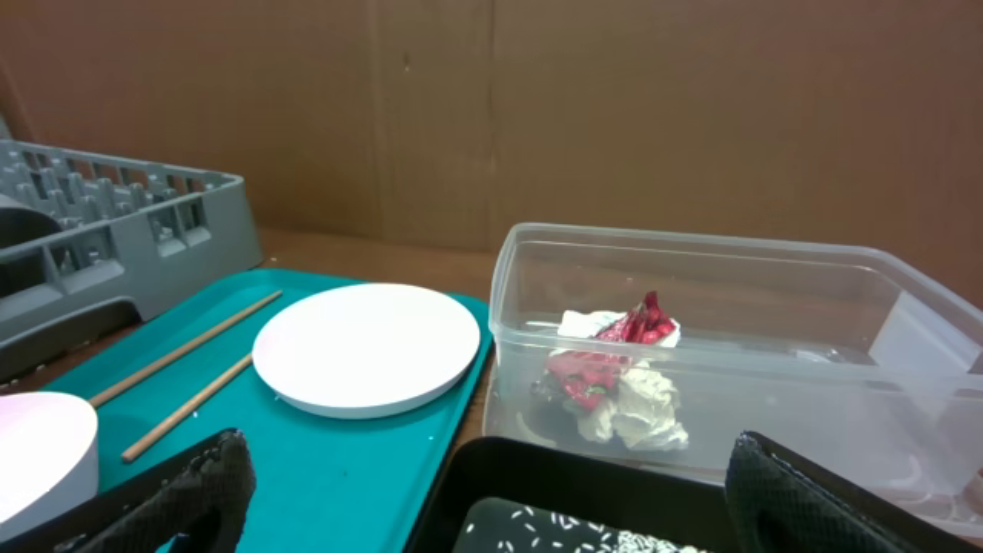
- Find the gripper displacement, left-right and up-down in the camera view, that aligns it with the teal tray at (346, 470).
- I'd say 91 mm left and 176 mm down.
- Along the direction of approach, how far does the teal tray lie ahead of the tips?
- Around 165 mm forward.
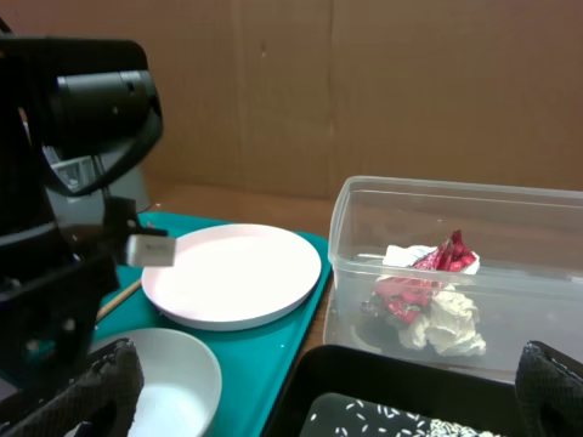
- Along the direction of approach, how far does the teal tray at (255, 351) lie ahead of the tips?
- Around 188 mm forward.
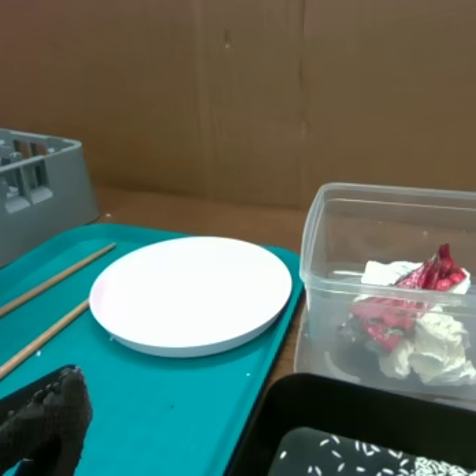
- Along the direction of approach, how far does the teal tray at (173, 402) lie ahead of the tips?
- Around 165 mm forward.
